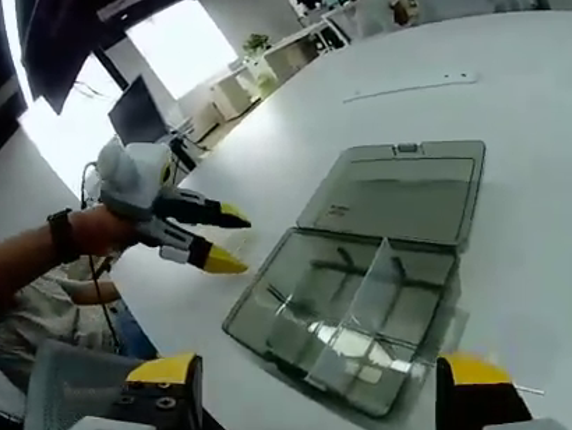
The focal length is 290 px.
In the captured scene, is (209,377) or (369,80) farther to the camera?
(369,80)

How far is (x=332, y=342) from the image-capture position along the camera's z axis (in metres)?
0.164

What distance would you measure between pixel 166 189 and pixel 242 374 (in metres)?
0.234

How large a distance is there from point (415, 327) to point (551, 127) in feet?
0.936

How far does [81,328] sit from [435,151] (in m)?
1.018

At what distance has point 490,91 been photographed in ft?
1.102

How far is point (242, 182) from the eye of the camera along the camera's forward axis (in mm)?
564

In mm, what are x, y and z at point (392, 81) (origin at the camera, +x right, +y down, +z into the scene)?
(217, -282, 540)

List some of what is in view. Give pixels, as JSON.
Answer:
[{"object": "grey chair", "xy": [71, 386]}, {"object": "seated person", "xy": [43, 319]}, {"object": "clear plastic box", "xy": [342, 314]}]

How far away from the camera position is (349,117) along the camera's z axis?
1.670ft

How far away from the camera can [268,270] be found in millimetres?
264

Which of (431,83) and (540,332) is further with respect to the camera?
(431,83)

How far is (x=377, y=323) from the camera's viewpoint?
206mm

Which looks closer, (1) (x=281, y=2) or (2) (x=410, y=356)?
(2) (x=410, y=356)

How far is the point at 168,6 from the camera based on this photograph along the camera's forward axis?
3924mm

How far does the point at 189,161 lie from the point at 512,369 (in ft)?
3.530

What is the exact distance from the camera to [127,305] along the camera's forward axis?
0.484 meters

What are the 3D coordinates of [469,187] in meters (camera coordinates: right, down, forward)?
(0.147, -0.024, 0.203)
